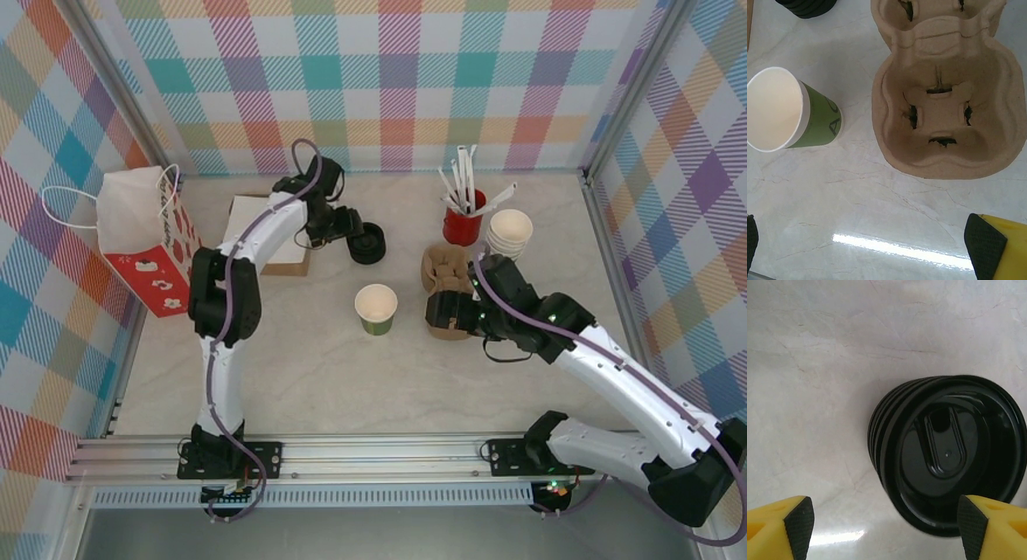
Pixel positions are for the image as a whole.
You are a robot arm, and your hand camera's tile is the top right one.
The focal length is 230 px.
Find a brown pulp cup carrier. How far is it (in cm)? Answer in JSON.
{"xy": [947, 116], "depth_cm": 20.6}
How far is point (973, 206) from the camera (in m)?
0.246
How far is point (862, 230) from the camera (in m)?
0.297
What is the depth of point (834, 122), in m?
0.284
